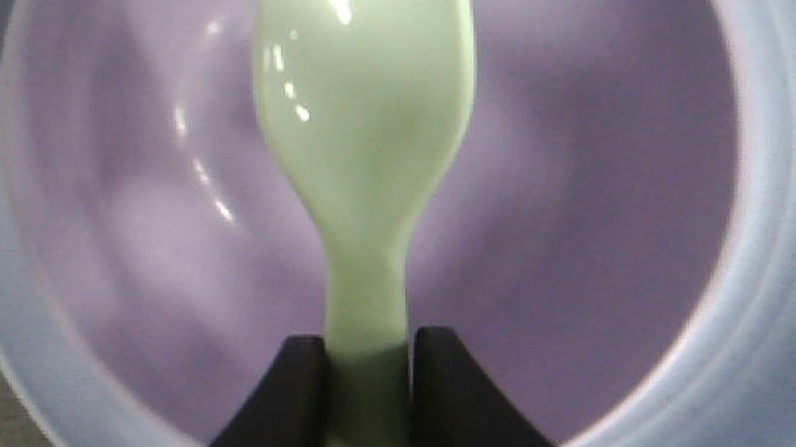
Question: Follow the gripper's pointing line: does it get within 2 cm of the spoon? Yes or no?
Answer: No.

Question: Looking at this photo, what's the depth of the spoon in cm? A rough figure will do.
Answer: 11 cm.

